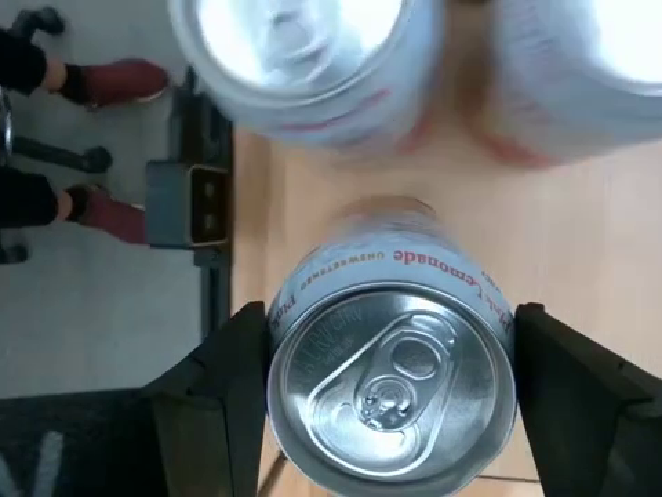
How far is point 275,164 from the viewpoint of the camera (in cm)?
27.3

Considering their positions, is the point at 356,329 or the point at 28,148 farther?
the point at 28,148

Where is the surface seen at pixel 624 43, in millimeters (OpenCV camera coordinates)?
(58, -40, 84)

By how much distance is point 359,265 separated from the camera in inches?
3.87

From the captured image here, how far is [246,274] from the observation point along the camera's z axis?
285 mm

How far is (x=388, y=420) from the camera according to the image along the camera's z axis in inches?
3.83

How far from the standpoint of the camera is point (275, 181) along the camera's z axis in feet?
0.900

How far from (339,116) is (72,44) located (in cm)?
140.9

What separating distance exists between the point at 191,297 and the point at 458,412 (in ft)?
3.803

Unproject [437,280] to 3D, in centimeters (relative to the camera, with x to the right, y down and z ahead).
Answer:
(2.3, 0.7, 9.5)

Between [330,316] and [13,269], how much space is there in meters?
1.496

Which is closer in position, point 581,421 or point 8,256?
point 581,421

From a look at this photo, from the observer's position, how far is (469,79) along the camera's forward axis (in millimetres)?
206

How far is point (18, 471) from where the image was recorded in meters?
0.034

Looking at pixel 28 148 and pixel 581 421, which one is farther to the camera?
pixel 28 148

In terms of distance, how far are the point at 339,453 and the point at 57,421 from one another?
0.248 ft

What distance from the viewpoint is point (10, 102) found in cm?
119.4
